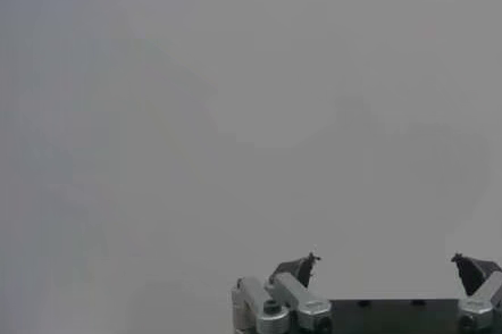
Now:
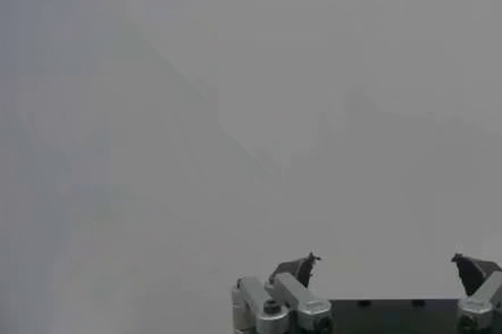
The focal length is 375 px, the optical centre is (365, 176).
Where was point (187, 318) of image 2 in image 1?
[178, 317]
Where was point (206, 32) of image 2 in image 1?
[193, 34]
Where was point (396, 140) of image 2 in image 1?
[383, 141]
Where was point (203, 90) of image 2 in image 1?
[192, 92]
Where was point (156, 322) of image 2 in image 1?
[147, 321]
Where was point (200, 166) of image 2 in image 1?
[189, 168]
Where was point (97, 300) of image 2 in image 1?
[88, 301]
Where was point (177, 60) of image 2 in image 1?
[165, 63]
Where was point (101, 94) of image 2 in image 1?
[89, 97]
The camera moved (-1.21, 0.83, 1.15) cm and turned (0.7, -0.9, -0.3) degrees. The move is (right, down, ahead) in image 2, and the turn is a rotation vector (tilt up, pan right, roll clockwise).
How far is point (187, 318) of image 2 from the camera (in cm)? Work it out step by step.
Same point in image 1: (178, 317)
Lens distortion: small
Corrected for the turn = (178, 317) rotated by (-0.7, 0.9, 0.3) degrees = (184, 320)
Shift in x = 184 - 187 = -3 px, too small to triangulate
Estimated depth ~ 63.9 cm
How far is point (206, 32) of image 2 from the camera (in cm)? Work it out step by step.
Same point in image 1: (193, 34)
Lens distortion: small
Corrected for the turn = (193, 34) rotated by (-0.7, 0.9, 0.3) degrees = (202, 39)
Shift in y = 39 - 32 = 7 px, too small to triangulate
Estimated depth ~ 62.4 cm
